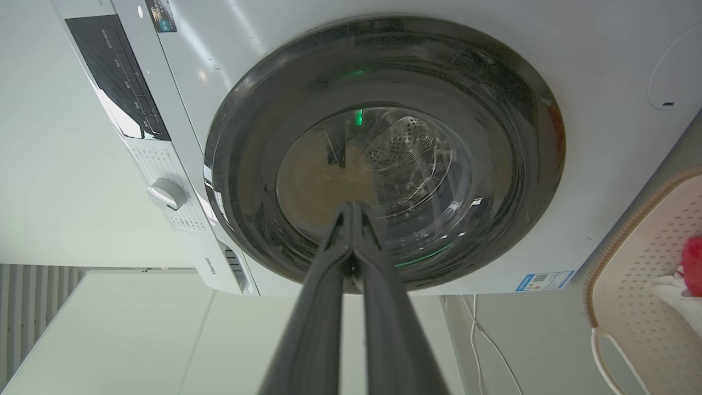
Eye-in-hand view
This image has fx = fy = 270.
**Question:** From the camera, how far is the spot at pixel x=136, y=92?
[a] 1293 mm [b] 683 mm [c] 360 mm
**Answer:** [c]

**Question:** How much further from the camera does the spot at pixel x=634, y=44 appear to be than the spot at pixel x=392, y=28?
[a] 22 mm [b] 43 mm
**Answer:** [b]

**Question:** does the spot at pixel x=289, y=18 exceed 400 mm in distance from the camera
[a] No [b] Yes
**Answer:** [a]

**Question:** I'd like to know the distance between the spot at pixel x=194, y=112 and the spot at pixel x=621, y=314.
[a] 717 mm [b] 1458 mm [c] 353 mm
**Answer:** [a]

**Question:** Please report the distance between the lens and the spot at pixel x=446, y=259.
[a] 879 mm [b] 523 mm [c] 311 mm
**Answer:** [b]

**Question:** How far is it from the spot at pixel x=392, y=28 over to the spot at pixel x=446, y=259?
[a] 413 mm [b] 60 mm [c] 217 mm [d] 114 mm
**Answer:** [a]

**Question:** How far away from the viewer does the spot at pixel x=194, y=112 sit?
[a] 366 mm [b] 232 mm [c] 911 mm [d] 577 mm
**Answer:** [a]

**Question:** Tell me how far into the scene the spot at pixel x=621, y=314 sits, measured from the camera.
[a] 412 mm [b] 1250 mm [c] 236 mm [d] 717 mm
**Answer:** [a]

